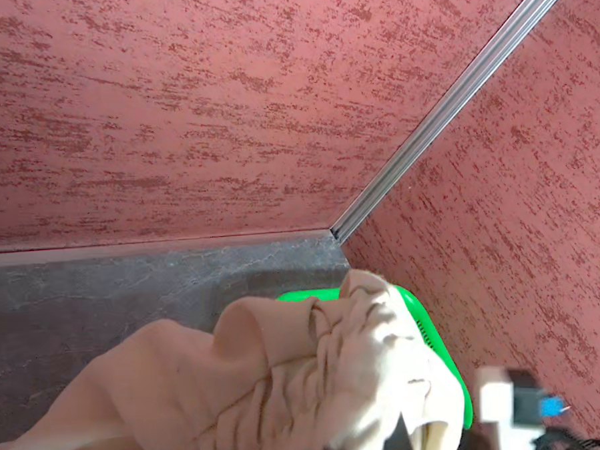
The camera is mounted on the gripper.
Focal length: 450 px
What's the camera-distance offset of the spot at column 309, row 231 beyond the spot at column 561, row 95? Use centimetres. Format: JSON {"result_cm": 32.4}
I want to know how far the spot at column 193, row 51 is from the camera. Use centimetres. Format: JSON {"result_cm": 52.0}
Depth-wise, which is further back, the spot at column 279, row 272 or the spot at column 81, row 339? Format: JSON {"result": "spot at column 279, row 272"}
